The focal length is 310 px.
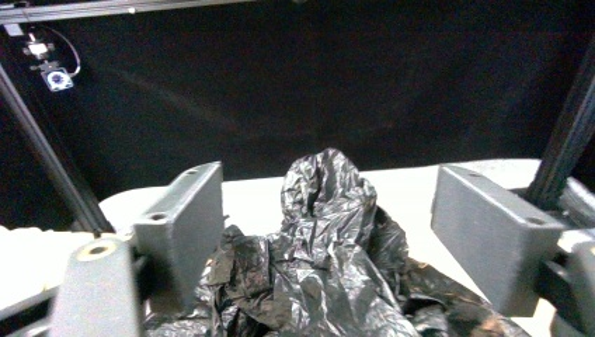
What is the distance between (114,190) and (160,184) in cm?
21.4

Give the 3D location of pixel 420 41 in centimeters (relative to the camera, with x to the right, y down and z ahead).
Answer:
(46.5, -47.8, 114.4)

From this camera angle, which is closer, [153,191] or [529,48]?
[529,48]

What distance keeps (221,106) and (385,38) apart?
687 mm

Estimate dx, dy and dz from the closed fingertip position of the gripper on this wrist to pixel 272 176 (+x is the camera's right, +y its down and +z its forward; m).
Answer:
(-0.124, 0.032, 1.353)

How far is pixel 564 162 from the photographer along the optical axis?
1.283m

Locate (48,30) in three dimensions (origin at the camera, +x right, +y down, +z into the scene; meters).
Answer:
(-0.838, -0.465, 1.021)

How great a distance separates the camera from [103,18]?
102.4cm

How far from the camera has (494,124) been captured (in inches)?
53.99

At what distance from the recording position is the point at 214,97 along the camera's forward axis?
1220 millimetres

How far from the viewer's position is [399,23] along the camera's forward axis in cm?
110.2

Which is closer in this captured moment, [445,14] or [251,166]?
[445,14]

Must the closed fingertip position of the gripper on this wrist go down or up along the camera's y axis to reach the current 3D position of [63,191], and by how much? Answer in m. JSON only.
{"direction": "down", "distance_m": 0.084}

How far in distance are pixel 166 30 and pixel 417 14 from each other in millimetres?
892

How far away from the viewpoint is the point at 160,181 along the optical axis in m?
1.422

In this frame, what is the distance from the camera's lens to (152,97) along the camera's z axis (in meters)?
1.199

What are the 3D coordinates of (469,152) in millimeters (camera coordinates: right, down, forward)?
(830, -76, 1461)

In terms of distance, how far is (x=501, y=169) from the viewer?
58.95 inches

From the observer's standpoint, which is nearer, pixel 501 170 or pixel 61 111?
pixel 61 111

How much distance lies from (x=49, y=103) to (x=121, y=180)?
0.409m

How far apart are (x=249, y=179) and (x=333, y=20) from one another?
0.778 metres

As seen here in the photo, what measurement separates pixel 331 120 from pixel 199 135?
571mm

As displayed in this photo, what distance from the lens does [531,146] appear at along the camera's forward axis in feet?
4.762

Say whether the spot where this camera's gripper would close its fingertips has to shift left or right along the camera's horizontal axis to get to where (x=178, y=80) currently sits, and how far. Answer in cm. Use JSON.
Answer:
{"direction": "left", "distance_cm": 46.3}

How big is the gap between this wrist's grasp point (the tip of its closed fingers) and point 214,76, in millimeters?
1165
